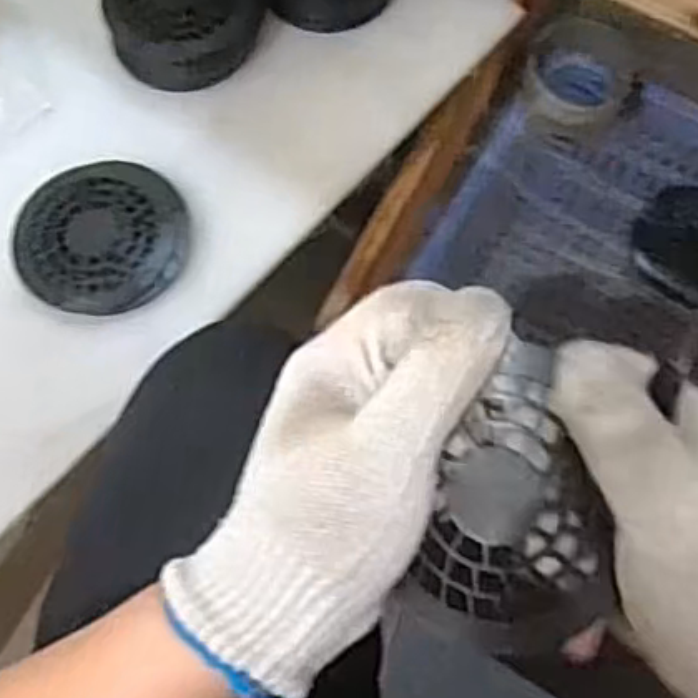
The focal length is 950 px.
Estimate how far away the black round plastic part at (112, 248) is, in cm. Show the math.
Edges: (11, 238), (191, 238)
Real span ≈ 11.2 cm
Span in the image = 191 − 11 = 180 px
Depth = focal length × real span / span in the image = 950 × 11.2 / 180 = 59.1 cm
